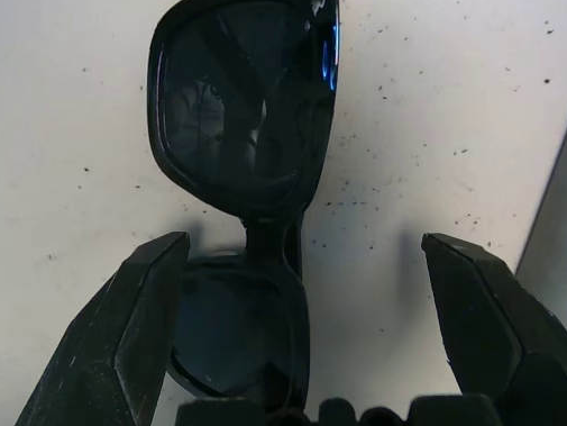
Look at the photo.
What's the depth of the spot at pixel column 385, row 250 in this frame? (in inches)
6.0 inches.

How far back from the lens is the black sunglasses at column 248, row 121? (in inches)
4.6 inches.

When you look at this picture and think about how far things are from the camera, which would you say is nearer, the spot at pixel column 156, row 316 or the spot at pixel column 537, row 153?
The spot at pixel column 156, row 316.

How far is the black sunglasses at column 248, row 121 away from the spot at pixel column 537, row 153? (in inches)
3.8 inches.

